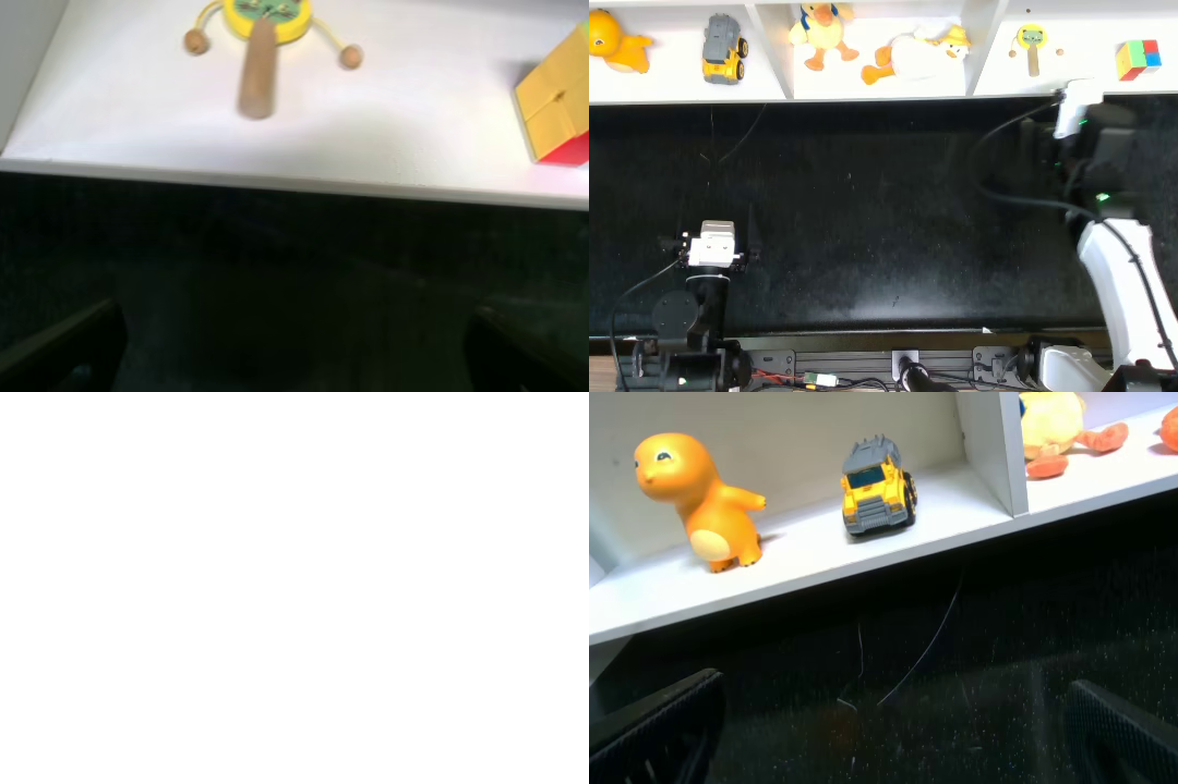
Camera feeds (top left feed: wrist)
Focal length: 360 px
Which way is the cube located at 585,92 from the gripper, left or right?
Right.
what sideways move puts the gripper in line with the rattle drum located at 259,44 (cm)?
Left: 2.2 cm.
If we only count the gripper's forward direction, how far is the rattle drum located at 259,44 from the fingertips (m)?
0.130 m.
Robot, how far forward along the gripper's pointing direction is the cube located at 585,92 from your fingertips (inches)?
3.5 in.
